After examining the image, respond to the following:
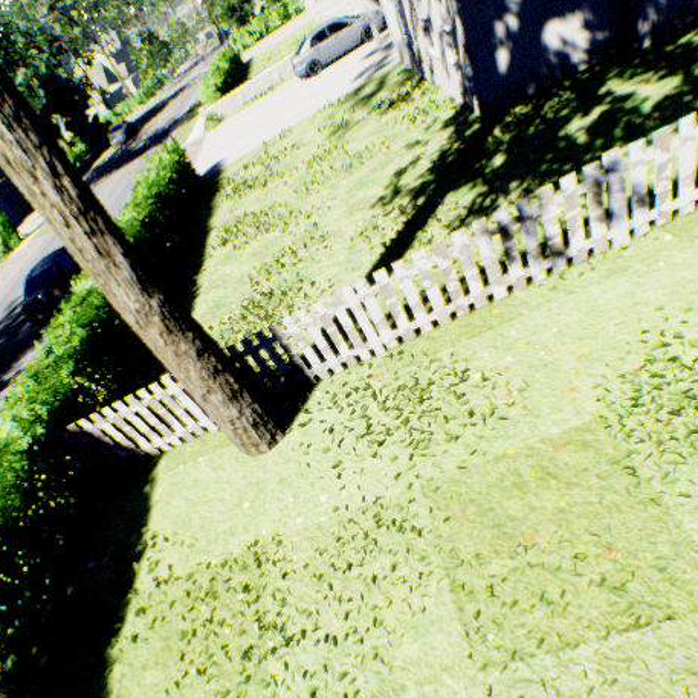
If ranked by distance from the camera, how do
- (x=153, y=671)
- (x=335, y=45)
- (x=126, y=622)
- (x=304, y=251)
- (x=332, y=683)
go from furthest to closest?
(x=335, y=45) > (x=304, y=251) > (x=126, y=622) > (x=153, y=671) > (x=332, y=683)

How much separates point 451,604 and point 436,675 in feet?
2.04

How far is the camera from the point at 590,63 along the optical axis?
11.8m

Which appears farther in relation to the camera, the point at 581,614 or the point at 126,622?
the point at 126,622

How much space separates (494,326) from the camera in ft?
22.6

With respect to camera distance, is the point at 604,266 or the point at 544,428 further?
the point at 604,266

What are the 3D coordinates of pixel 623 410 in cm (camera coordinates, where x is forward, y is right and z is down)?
(509, 278, 65)

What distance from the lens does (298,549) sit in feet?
18.0

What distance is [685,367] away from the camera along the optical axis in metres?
5.17

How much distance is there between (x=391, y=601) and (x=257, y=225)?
1187cm

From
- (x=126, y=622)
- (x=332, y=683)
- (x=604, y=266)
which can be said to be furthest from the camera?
(x=604, y=266)

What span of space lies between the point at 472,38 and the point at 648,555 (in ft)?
35.5

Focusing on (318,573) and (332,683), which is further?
(318,573)

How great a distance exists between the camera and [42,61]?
4991 centimetres

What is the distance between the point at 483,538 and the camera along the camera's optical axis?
4678mm

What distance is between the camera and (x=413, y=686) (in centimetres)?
393

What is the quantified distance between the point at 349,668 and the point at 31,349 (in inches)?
635

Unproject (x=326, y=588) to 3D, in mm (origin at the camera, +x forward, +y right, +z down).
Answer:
(4951, -248, 2572)

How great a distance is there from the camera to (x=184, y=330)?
5843 mm

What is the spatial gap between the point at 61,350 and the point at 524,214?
8.32 m

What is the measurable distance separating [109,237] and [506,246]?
15.8ft

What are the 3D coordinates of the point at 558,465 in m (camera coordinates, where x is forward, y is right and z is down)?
(4.94, 2.10, 1.19)

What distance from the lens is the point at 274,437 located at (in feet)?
22.8
